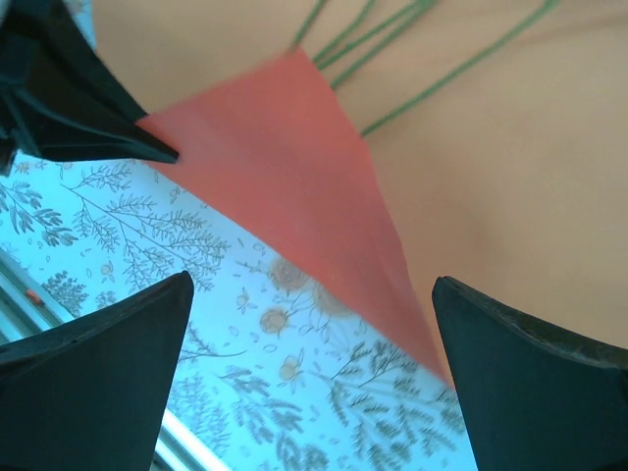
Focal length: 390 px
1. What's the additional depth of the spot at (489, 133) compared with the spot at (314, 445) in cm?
4.4 cm more distance.
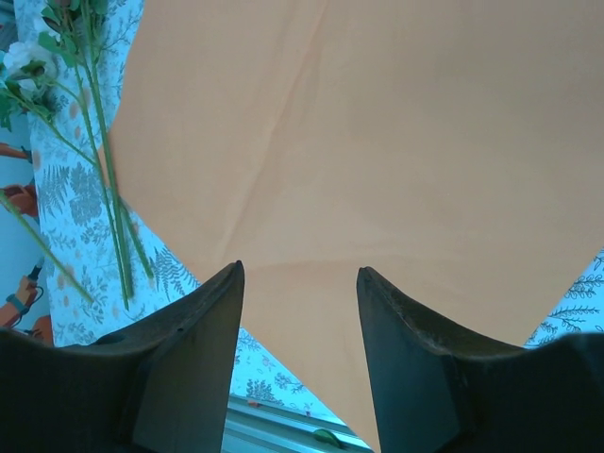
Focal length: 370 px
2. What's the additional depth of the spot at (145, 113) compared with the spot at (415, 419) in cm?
42.1 cm more distance.
